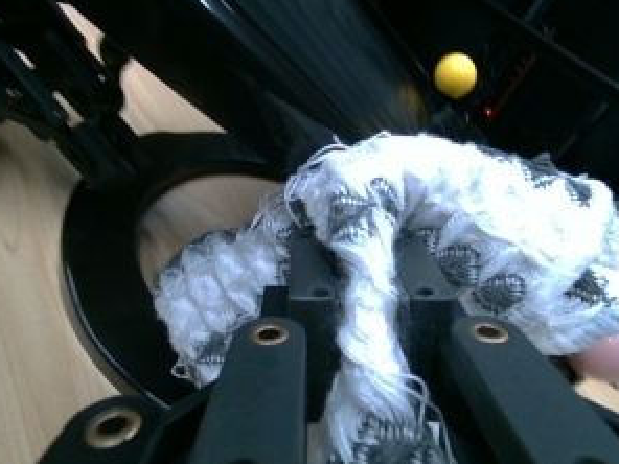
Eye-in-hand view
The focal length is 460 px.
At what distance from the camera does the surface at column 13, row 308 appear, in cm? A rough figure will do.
22 cm
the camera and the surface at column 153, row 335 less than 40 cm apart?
yes
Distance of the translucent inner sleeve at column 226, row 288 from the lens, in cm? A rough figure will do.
not found
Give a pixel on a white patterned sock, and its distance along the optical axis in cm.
column 456, row 222, 11 cm
